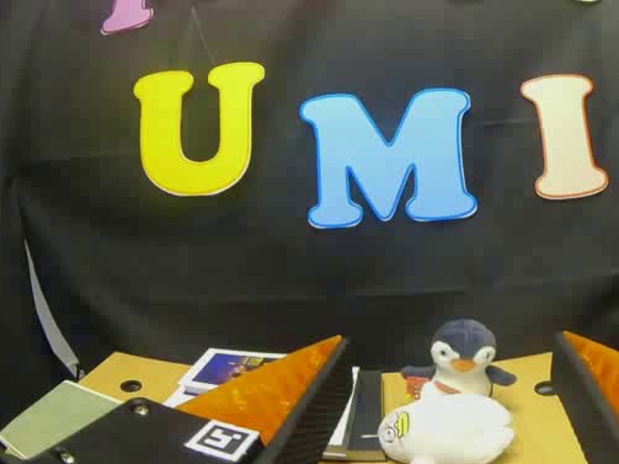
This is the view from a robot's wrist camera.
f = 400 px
What's the camera's distance to the surface at [186, 235]?

I'd say 941 millimetres.

What's the camera's distance to the penguin plush seen at [464, 355]?

I'd say 523 millimetres.

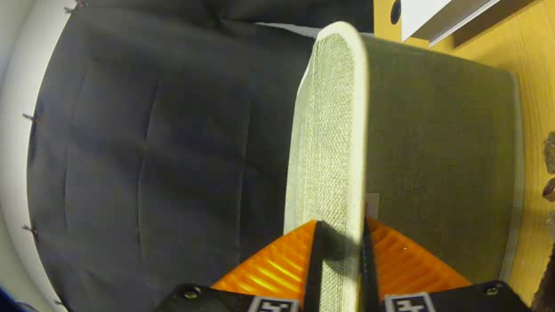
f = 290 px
What's the camera's distance to the surface at [179, 244]?

I'd say 913 millimetres.

What's the camera's distance to the surface at [385, 44]?

I'd say 176 millimetres.

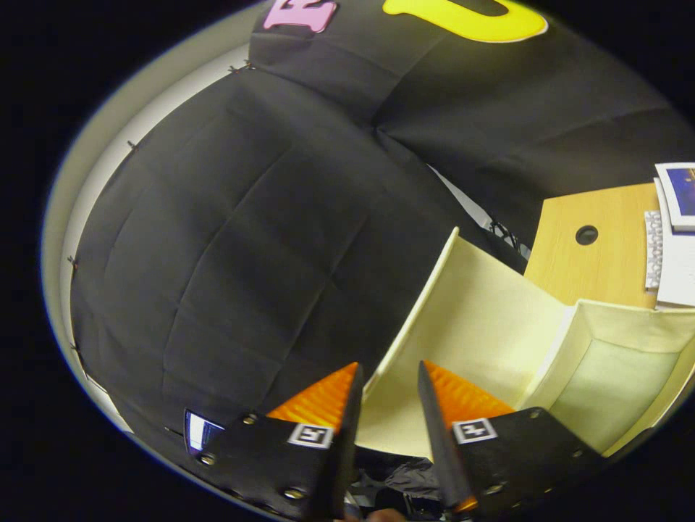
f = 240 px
What's the camera's distance to the surface at [519, 353]?

I'd say 157 millimetres.

What's the camera's distance to the surface at [413, 259]?

I'd say 720 millimetres.

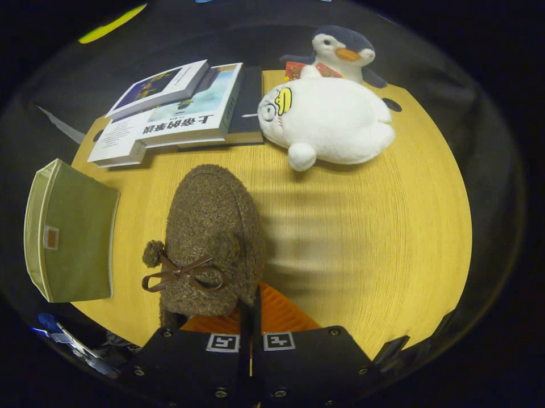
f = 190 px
What's the camera's distance to the table seen at [394, 226]?

I'd say 252 millimetres.

What's the camera's distance to the surface at [233, 264]?

I'd say 103 millimetres.

